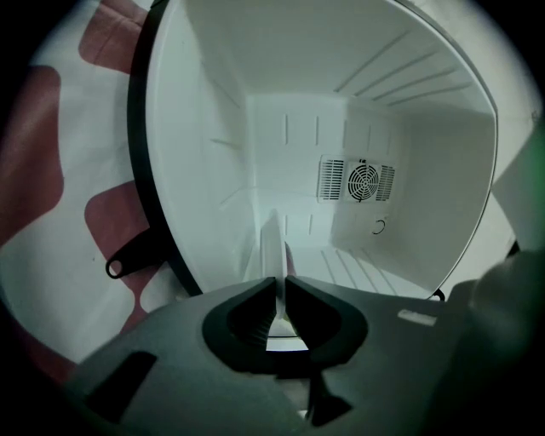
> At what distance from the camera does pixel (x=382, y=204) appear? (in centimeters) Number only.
27.0
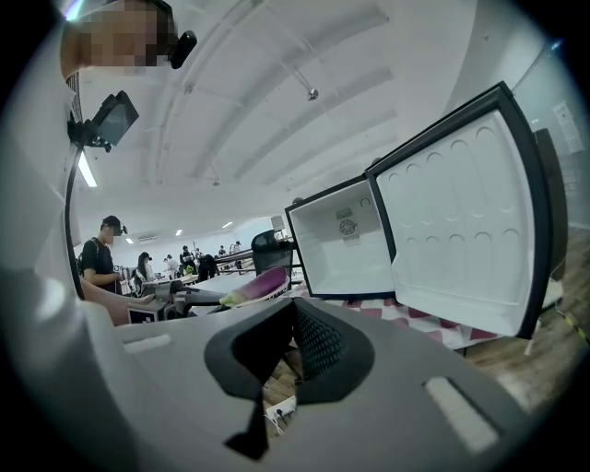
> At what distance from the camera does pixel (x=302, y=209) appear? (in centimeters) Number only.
65.1
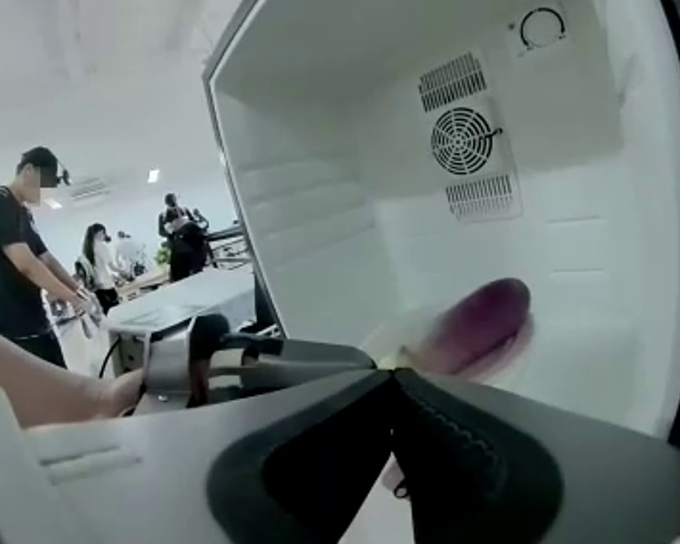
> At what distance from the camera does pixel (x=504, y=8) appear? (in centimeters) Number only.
18.8
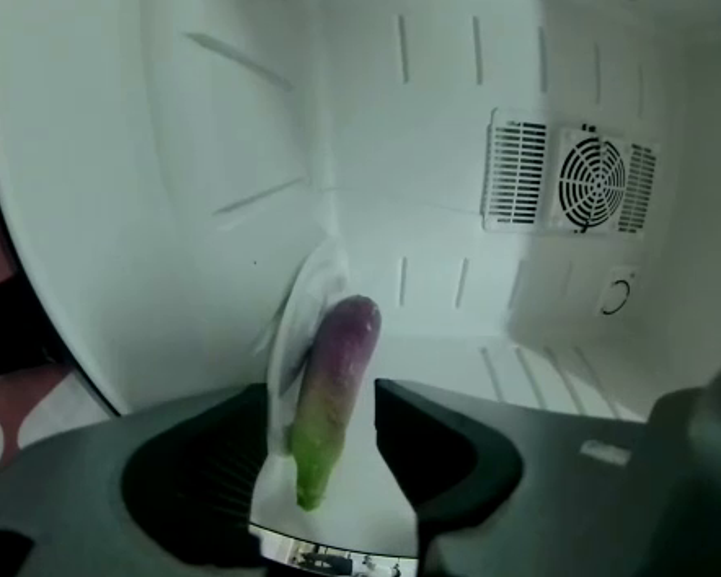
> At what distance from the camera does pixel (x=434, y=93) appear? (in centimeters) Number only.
15.6
